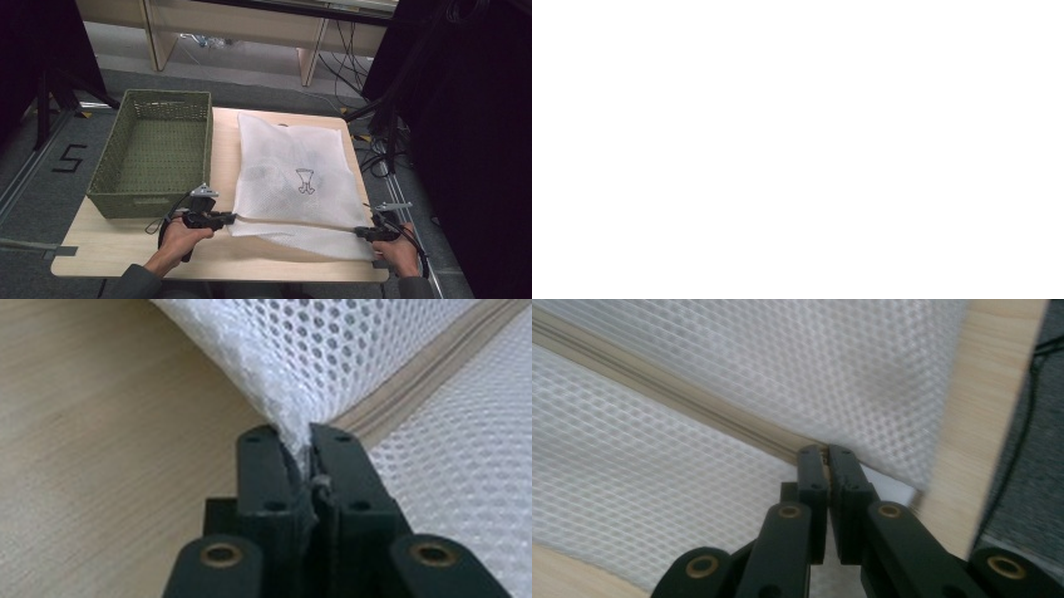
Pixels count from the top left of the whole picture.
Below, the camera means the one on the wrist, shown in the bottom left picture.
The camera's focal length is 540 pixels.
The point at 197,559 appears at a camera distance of 6.9 centimetres.
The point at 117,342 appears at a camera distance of 18.4 centimetres.
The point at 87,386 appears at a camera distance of 17.1 centimetres.
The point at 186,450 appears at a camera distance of 17.5 centimetres.
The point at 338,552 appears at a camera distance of 7.8 centimetres.
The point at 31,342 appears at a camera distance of 16.9 centimetres.
